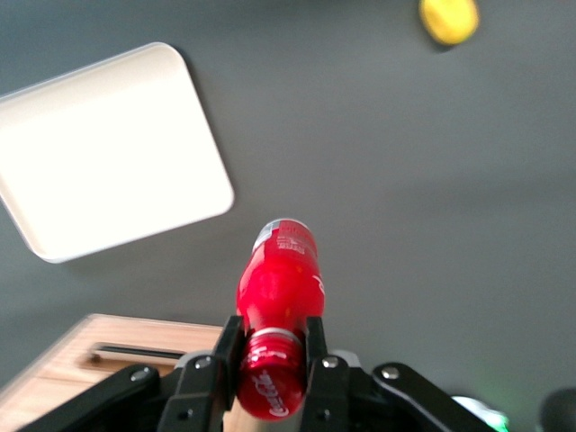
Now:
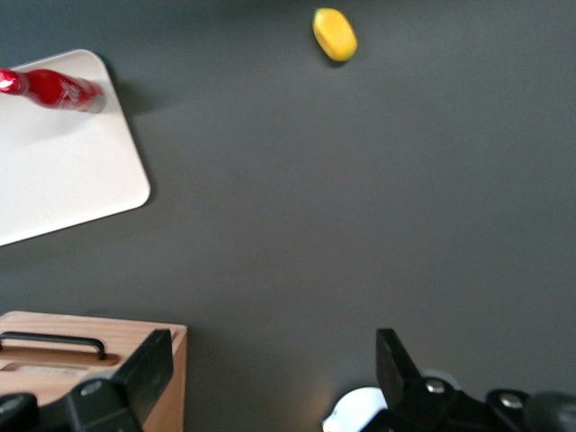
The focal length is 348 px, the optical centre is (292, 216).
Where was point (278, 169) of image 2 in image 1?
[372, 168]
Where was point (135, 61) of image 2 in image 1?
[216, 53]
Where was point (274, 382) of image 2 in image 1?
hidden
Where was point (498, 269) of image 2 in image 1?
out of view
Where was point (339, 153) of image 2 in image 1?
[441, 148]
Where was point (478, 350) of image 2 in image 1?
out of view
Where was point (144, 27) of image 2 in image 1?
[226, 14]
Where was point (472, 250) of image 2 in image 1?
out of view
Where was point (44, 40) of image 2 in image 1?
[119, 36]
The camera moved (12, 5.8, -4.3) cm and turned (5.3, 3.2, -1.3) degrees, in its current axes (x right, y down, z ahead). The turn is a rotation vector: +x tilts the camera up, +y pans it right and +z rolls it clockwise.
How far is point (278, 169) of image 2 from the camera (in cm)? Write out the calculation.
Match in image 1: (372, 168)
Lens distortion: small
With the camera's turn undone = (372, 168) rotated by (-5.3, -3.2, 1.3) degrees = (352, 202)
Shift in x = 352 - 278 = 74 px
Pixels from centre = 352 - 292 = 60 px
Depth = (focal length · move right - pixels from centre · move ahead) / shift = (348 · 12 - 60 · (-4.3)) / 74 = (4176 - (-258)) / 74 = 4434 / 74 = 59.9 cm
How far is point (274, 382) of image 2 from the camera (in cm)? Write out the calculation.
Match in image 1: hidden, so can't triangulate
Depth ≈ 69.1 cm
